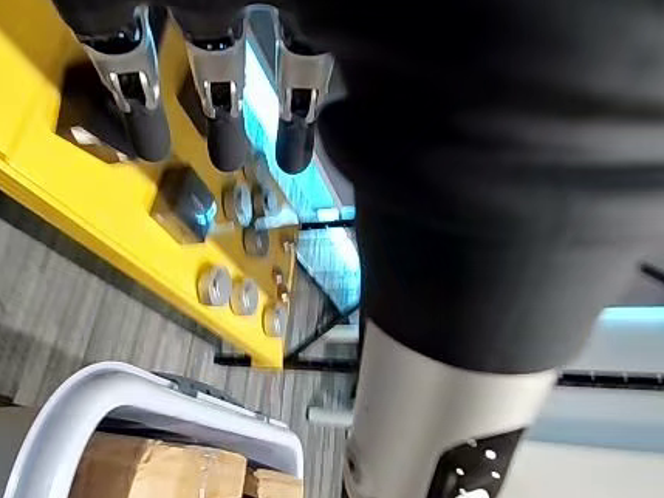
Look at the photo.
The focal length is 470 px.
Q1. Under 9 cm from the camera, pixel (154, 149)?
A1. No.

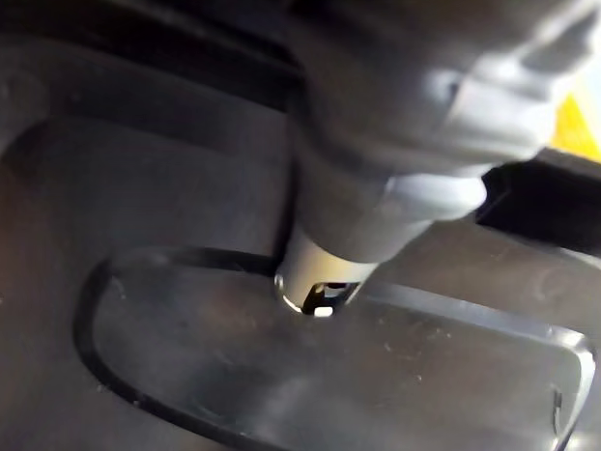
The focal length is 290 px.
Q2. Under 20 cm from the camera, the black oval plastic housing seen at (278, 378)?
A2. Yes.

